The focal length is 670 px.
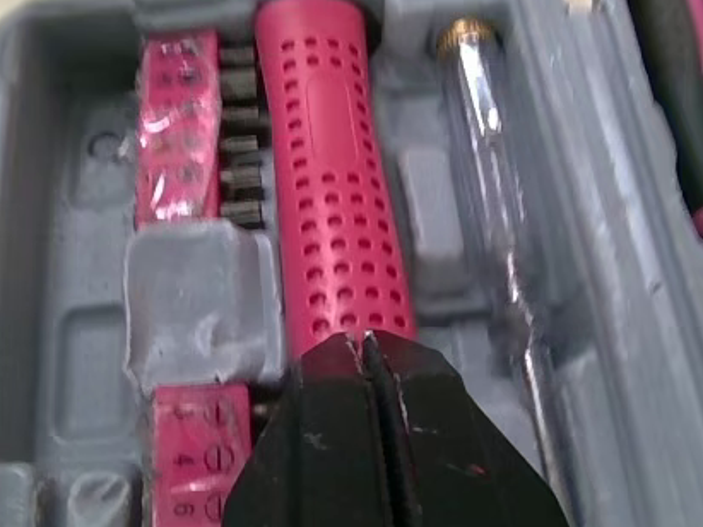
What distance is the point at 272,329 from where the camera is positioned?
122 millimetres

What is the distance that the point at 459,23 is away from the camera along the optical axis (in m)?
0.147

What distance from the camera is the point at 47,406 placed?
0.398 feet

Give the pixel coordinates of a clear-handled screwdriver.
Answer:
[498,182]

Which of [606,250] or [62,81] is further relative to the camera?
[62,81]

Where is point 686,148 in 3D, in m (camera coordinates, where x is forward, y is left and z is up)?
(0.133, -0.063, 0.022)

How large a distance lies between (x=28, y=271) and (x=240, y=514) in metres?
0.091

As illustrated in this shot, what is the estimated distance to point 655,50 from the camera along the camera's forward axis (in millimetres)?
141

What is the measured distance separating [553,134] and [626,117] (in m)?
0.016

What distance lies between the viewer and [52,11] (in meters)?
0.144

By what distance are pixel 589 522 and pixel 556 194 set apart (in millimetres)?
58

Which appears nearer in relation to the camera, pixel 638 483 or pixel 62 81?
pixel 638 483

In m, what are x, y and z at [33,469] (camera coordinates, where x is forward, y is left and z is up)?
(0.113, 0.056, -0.037)

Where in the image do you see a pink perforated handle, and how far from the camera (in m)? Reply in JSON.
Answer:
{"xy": [336, 165], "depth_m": 0.130}

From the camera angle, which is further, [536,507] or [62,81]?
[62,81]

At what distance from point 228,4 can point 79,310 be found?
7.3 cm

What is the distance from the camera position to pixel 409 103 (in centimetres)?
14.7

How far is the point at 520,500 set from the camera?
0.062 meters

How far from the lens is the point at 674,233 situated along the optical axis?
4.87 inches
